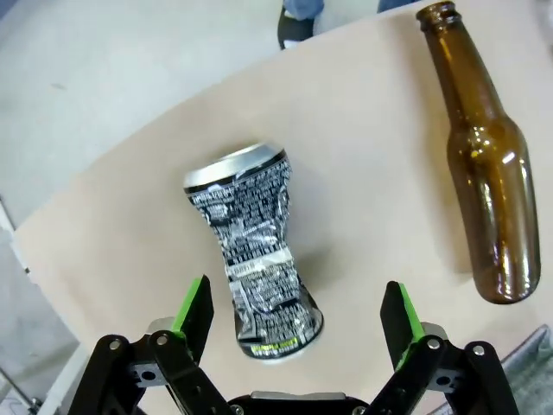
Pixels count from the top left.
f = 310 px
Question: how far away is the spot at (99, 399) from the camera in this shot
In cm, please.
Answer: 7.1 centimeters.

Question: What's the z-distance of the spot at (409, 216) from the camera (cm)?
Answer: 19.2 centimeters.

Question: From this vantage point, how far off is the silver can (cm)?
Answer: 14.8 centimeters.

